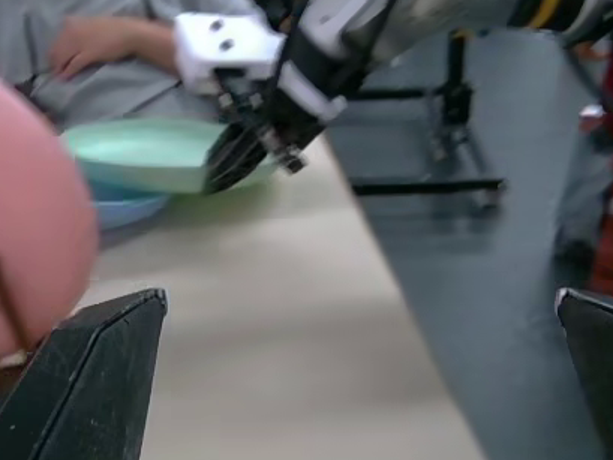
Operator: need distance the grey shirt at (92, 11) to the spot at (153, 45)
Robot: 11.5 centimeters.
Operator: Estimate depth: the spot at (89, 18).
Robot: 89.6 centimeters.
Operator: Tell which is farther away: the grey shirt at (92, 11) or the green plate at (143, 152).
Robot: The grey shirt.
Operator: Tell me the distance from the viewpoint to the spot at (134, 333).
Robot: 8.6 centimeters.
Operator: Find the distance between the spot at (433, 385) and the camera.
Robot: 32.2 centimeters.
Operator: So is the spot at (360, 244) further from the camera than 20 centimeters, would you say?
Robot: Yes.
